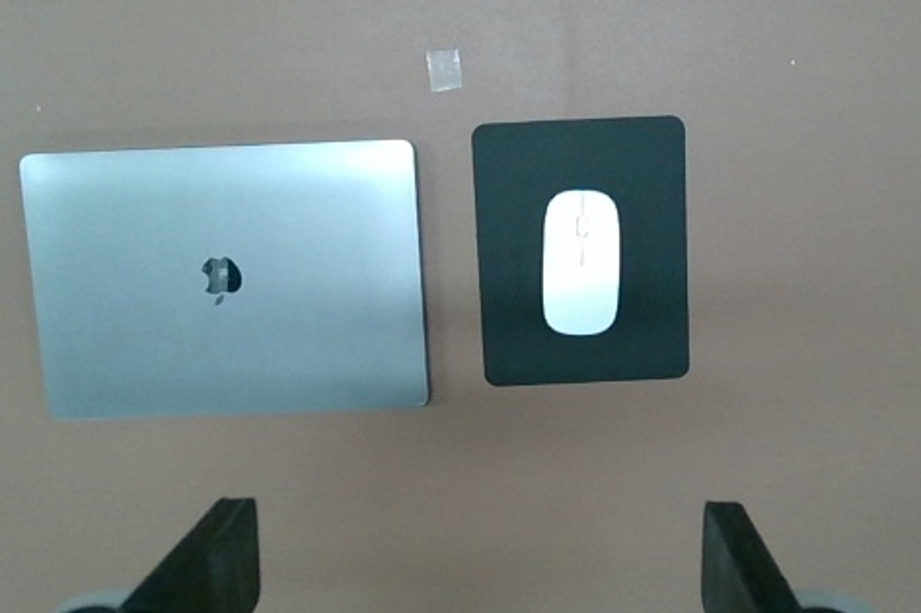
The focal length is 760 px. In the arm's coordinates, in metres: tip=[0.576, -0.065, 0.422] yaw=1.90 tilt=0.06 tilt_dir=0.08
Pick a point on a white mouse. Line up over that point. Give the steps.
White mouse: at (581, 263)
Where the gripper would land: (524, 236)
Gap right in the image ≈ 0.043 m
Gap up in the image ≈ -0.022 m
Image right, in the arm's axes = (cos(yaw), sin(yaw)) = (cos(1.90), sin(1.90)) = (-0.323, 0.946)
Image up, in the arm's axes = (-sin(yaw), cos(yaw)) = (-0.946, -0.323)
Move = gap right * image right + gap up * image up = 0.043 * (-0.323, 0.946) + (-0.022) * (-0.946, -0.323) = (0.007, 0.048) m
Target = tip + move = (0.576, -0.065) + (0.007, 0.048) = (0.583, -0.017) m
Distance to move = sqrt(0.007^2 + 0.048^2) = 0.049 m
Lined up before the move (within 0.02 m)? 0.049 >= 0.02, so no
